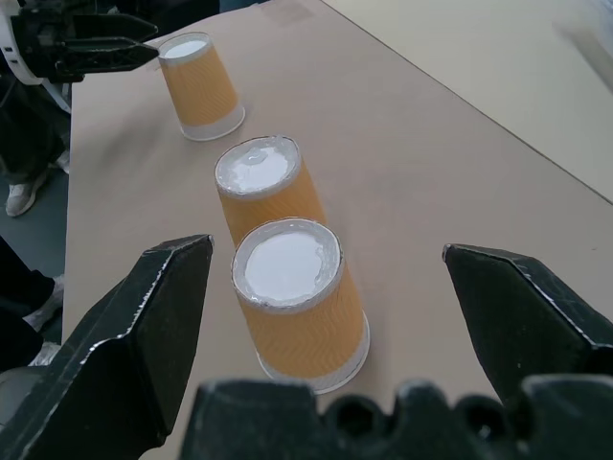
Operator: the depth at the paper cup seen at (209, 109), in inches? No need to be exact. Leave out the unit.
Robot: 15
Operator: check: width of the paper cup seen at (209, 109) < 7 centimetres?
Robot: yes
